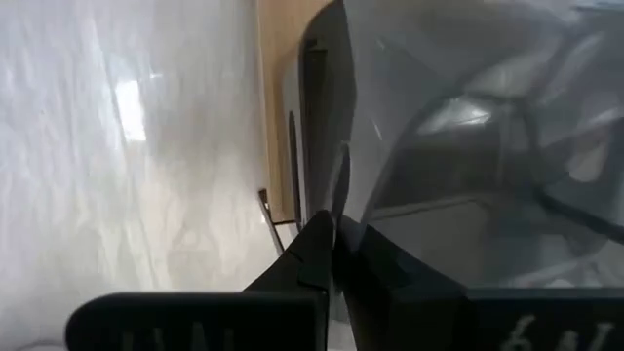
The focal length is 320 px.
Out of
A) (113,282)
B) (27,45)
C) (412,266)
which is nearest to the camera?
(412,266)

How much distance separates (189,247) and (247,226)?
0.146 ft

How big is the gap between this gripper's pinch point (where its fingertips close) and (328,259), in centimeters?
3.9

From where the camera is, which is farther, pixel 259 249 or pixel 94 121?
pixel 259 249

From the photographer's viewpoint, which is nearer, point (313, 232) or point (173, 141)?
point (313, 232)

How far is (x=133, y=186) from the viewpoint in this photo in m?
0.213

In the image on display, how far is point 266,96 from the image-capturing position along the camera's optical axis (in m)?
0.184

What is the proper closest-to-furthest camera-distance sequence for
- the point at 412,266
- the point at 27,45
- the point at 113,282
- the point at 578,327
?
the point at 578,327 < the point at 412,266 < the point at 27,45 < the point at 113,282

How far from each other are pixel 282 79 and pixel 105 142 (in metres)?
0.122

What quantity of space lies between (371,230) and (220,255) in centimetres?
18.5

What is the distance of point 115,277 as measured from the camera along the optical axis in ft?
0.735

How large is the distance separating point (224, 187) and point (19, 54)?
0.139m

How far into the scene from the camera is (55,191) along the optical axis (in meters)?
0.199

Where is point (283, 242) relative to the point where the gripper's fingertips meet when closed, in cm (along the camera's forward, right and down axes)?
(14.6, -3.3, 3.5)

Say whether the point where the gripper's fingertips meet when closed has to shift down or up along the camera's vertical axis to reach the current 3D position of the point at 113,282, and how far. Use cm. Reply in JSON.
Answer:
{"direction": "down", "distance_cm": 5.7}

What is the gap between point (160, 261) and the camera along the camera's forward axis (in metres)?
0.231

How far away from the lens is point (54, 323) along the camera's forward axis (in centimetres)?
21.8

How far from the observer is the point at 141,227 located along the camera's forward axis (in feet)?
0.726

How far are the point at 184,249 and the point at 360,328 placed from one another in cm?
18.9

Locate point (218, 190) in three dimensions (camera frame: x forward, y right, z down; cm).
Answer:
(23.2, -6.7, 1.0)

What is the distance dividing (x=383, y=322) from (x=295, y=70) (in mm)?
145

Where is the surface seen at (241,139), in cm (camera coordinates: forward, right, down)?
(22.8, -5.0, -2.6)

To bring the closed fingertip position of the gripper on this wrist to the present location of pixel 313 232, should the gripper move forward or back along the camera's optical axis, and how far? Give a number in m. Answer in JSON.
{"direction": "back", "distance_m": 0.024}

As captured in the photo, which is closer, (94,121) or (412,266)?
(412,266)

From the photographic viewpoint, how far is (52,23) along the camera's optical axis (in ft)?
0.587

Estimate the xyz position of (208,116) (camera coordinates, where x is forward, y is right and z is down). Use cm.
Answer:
(21.7, -7.0, -4.1)

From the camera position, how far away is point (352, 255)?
82 mm
